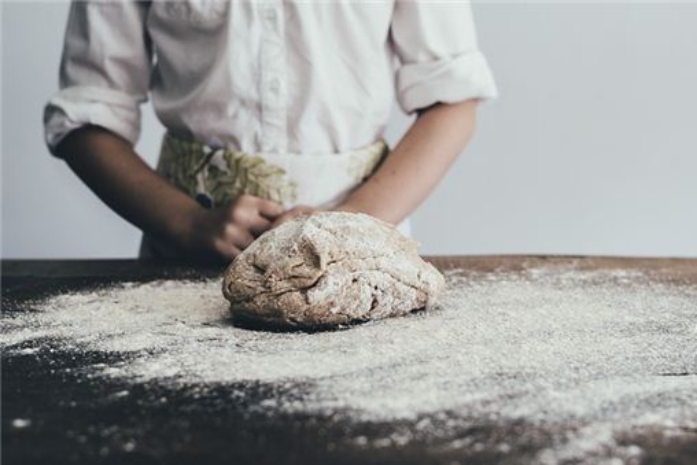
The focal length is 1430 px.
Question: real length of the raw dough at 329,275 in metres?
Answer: 0.24m.

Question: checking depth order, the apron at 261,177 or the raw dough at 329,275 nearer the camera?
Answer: The raw dough.

